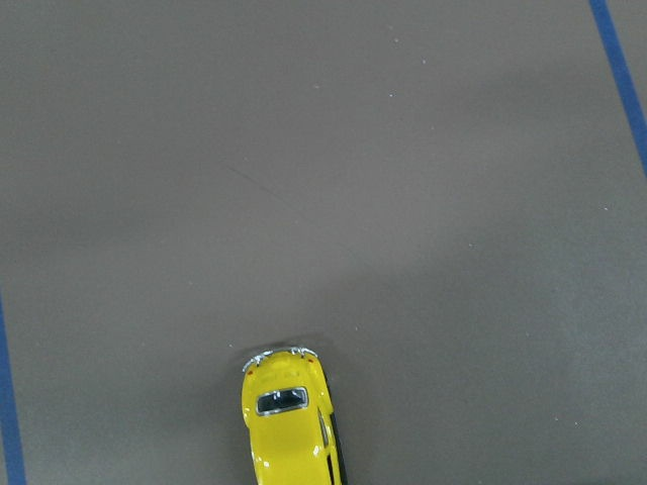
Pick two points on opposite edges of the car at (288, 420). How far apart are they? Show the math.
Real size ≈ 4.4 cm
Edge pixels: (248, 428), (332, 412)
Size in the image = √((332 − 248)² + (428 − 412)²) = 86 px
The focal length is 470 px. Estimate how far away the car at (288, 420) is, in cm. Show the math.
Distance from the camera = focal length × real size / size in the image = 470 × 4.4 / 86 = 24.0 cm
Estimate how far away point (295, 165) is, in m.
0.281
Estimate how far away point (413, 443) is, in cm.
25.9
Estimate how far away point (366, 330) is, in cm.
26.8
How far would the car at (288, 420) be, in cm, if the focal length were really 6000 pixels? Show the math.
Distance from the camera = focal length × real size / size in the image = 6000 × 4.4 / 86 = 307.0 cm
